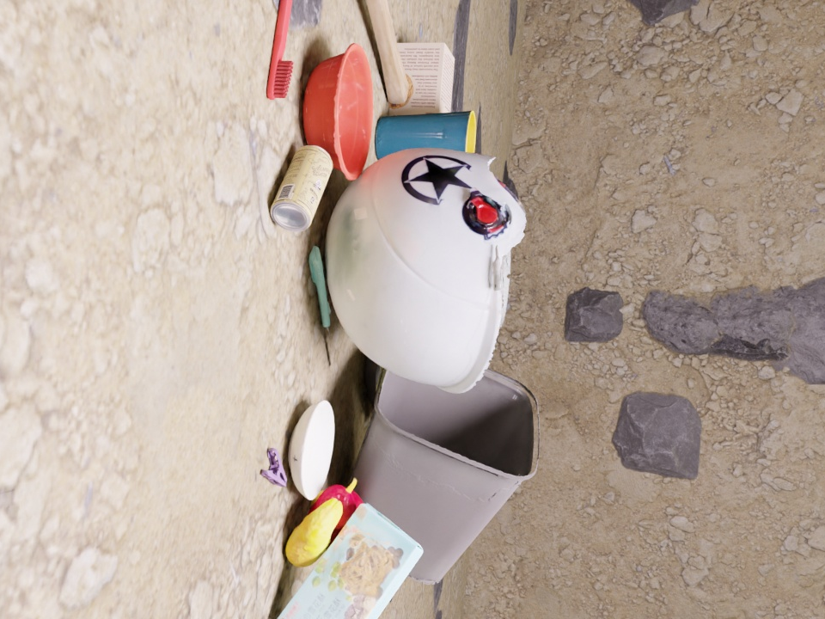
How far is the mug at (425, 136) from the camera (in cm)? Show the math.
Edges: (375, 137), (476, 130)
Physical size ≈ 13.3 cm
Size in pixels = √((476 - 375)² + (137 - 130)²) = 101 px
Focal length ≈ 790 px
Distance from the camera = focal length × physical size / size in pixels = 790 × 13.3 / 101 = 104.0 cm
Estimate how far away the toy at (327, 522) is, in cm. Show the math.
Edges: (356, 478), (291, 564)
Physical size ≈ 11.8 cm
Size in pixels = √((356 - 291)² + (564 - 478)²) = 108 px
Distance from the camera = focal length × physical size / size in pixels = 790 × 11.8 / 108 = 86.3 cm
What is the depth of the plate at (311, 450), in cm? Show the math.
Edges: (326, 400), (306, 500)
Physical size ≈ 10.7 cm
Size in pixels = √((326 - 306)² + (500 - 400)²) = 102 px
Distance from the camera = focal length × physical size / size in pixels = 790 × 10.7 / 102 = 82.9 cm
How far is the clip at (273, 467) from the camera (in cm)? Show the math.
Edges: (269, 447), (282, 487)
Physical size ≈ 4.0 cm
Size in pixels = √((282 - 269)² + (487 - 447)²) = 42 px
Distance from the camera = focal length × physical size / size in pixels = 790 × 4.0 / 42 = 75.2 cm
